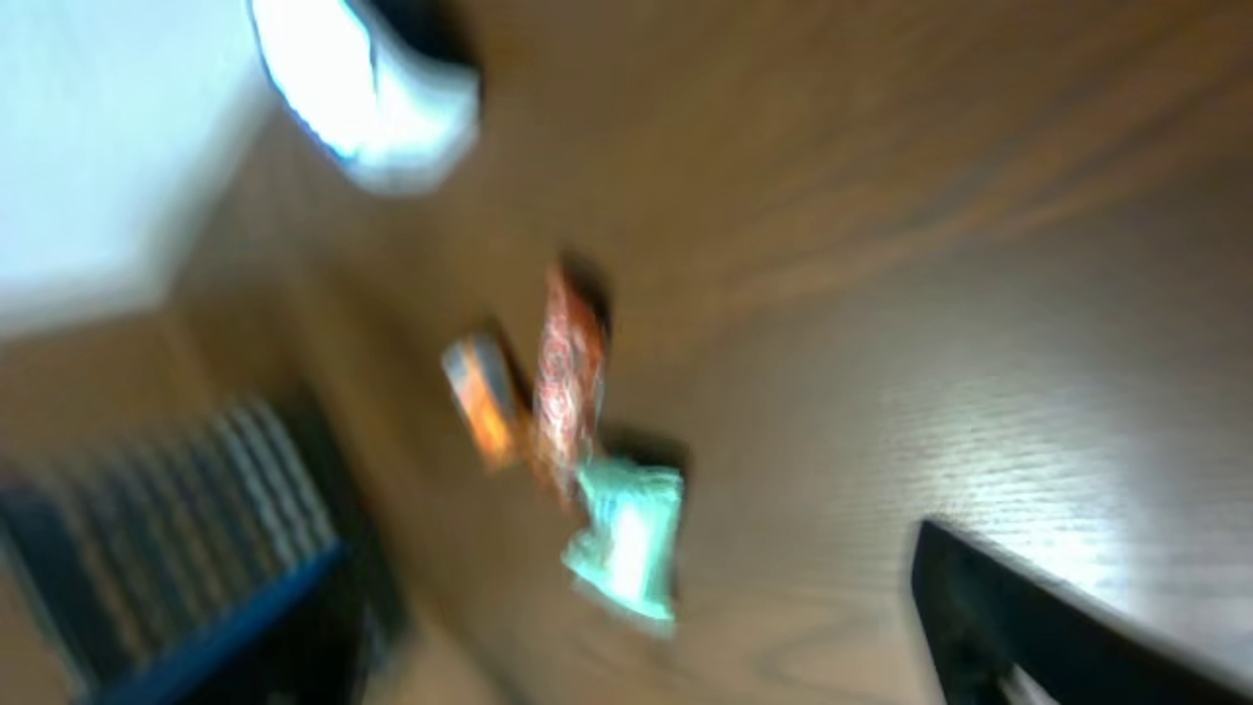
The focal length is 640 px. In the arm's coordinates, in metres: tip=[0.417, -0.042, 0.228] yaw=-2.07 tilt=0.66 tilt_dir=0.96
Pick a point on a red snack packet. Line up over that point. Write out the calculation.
Red snack packet: pixel (576, 335)
Spot straight below the gripper: (959, 278)
Gap right in the picture ≈ -0.206 m
Gap up in the picture ≈ -0.065 m
Picture right, in the arm's axes = (cos(yaw), sin(yaw)) = (cos(-2.07), sin(-2.07)) = (-0.479, -0.878)
Picture up, in the arm's axes = (-sin(yaw), cos(yaw)) = (0.878, -0.479)
Move = gap right × picture right + gap up × picture up = -0.206 × (-0.479, -0.878) + (-0.065) × (0.878, -0.479) = (0.042, 0.212) m
New position = tip + move = (0.417, -0.042) + (0.042, 0.212) = (0.459, 0.170) m
Distance to move = √(0.042² + 0.212²) = 0.216 m
Lined up already (within 0.02 m)? 0.216 ≥ 0.02, so no
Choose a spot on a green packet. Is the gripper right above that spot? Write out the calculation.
Green packet: pixel (619, 555)
Spot straight below the gripper: (959, 278)
Gap right in the picture ≈ -0.161 m
Gap up in the picture ≈ -0.203 m
Picture right, in the arm's axes = (cos(yaw), sin(yaw)) = (cos(-2.07), sin(-2.07)) = (-0.479, -0.878)
Picture up, in the arm's axes = (-sin(yaw), cos(yaw)) = (0.878, -0.479)
Move = gap right × picture right + gap up × picture up = -0.161 × (-0.479, -0.878) + (-0.203) × (0.878, -0.479) = (-0.101, 0.239) m
New position = tip + move = (0.417, -0.042) + (-0.101, 0.239) = (0.316, 0.197) m
Distance to move = √((-0.101)² + 0.239²) = 0.259 m
Lined up (within 0.02 m)? 0.259 ≥ 0.02, so no
